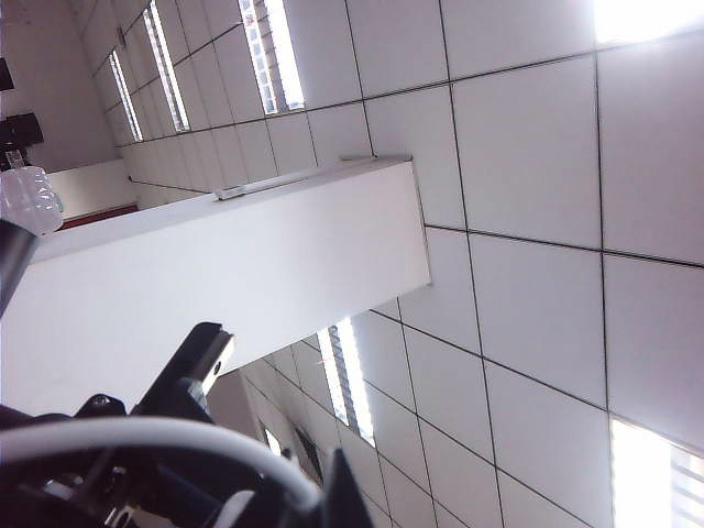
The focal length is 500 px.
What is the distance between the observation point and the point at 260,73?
9.433 ft

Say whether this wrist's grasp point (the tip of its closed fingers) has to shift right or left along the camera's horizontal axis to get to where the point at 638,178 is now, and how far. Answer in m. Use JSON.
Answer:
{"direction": "right", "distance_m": 0.761}

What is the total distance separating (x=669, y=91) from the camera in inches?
48.12

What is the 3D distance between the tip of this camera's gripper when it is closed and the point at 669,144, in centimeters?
144.8

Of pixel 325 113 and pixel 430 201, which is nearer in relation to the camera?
pixel 430 201

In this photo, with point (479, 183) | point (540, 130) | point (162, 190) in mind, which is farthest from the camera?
point (162, 190)

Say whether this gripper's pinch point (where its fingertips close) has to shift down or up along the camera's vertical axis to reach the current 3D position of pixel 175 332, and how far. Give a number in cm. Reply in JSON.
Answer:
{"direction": "down", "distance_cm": 19.1}

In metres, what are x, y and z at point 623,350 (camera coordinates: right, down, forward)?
(0.820, 0.273, 1.558)

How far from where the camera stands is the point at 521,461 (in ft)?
6.950

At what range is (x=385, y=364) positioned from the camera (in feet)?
9.125

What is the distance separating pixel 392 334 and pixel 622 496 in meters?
1.229

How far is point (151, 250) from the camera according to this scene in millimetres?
1547

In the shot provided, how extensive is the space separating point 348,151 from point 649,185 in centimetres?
139.6

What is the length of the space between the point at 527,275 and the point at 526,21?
814 mm

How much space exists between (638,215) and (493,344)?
0.826m

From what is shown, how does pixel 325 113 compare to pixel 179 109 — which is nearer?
pixel 325 113

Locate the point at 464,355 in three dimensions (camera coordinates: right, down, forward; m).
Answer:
(0.466, 0.410, 2.194)

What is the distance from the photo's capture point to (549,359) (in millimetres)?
1810

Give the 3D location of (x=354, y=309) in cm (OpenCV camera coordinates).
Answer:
(-1.5, 19.2, 202.0)

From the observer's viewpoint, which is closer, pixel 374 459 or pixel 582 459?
pixel 582 459

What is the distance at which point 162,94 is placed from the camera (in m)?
4.212

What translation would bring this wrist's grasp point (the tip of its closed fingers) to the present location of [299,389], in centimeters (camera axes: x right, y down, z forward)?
(-45.5, 97.3, 386.4)

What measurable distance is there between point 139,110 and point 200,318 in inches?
155.54

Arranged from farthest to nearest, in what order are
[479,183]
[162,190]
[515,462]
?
[162,190], [515,462], [479,183]

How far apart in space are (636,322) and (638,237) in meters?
0.270

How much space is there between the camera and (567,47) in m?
1.395

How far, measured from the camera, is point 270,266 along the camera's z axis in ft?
5.839
